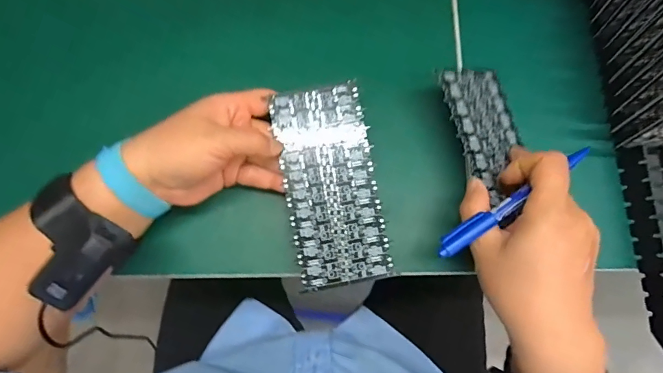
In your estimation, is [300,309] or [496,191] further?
[300,309]

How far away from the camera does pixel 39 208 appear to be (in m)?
0.29

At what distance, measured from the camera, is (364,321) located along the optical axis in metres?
0.55

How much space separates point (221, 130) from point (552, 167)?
0.23 m

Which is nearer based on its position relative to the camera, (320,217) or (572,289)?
(572,289)

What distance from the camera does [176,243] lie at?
0.36 m

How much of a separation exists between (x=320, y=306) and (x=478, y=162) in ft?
1.26

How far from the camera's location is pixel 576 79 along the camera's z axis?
0.41 m

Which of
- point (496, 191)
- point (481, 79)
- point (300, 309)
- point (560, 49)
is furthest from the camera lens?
point (300, 309)

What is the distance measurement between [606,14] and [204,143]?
1.177 feet

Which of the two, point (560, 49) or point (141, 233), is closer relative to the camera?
point (141, 233)

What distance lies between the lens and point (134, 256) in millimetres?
346

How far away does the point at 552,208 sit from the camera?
10.74 inches

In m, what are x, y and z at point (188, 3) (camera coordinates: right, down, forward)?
(-0.149, -0.191, 0.439)

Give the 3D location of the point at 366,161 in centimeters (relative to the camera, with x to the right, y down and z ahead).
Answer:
(2.9, -2.1, 34.5)

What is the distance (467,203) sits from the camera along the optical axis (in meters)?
0.31

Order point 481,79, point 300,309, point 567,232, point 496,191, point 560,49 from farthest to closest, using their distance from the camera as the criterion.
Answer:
point 300,309
point 560,49
point 481,79
point 496,191
point 567,232

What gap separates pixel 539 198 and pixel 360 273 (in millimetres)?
143

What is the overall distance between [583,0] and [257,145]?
336mm

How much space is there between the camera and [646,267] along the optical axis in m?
0.34

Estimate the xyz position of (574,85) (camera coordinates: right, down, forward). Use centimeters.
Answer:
(23.6, -9.8, 40.8)

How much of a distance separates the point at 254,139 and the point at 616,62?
0.31 meters

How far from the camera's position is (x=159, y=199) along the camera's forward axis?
1.066ft
